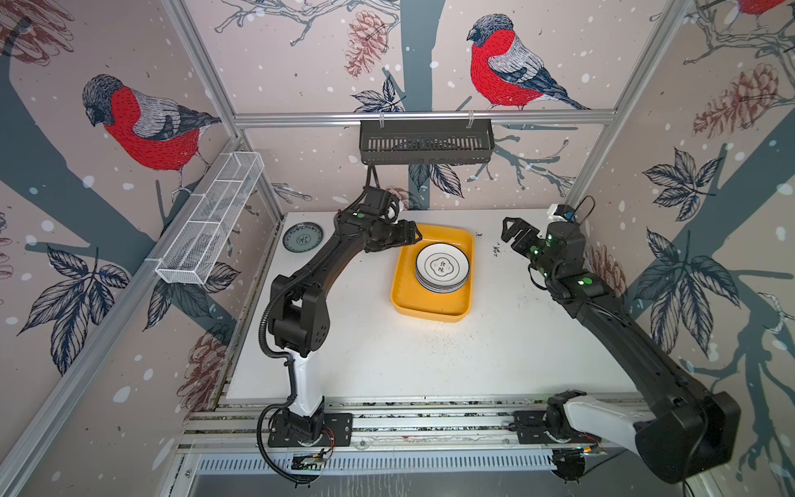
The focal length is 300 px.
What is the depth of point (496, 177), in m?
1.156
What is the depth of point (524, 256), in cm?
70.9
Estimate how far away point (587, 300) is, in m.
0.525
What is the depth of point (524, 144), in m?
1.047
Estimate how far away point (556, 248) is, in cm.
57.7
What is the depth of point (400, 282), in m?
1.009
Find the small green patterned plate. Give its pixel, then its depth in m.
(303, 237), 1.151 m
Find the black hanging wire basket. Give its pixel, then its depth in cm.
(383, 141), 95.2 cm
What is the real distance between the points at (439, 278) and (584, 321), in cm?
49.4
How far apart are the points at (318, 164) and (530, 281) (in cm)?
81.9
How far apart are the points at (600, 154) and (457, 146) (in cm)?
48.9
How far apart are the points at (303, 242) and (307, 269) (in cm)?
63.2
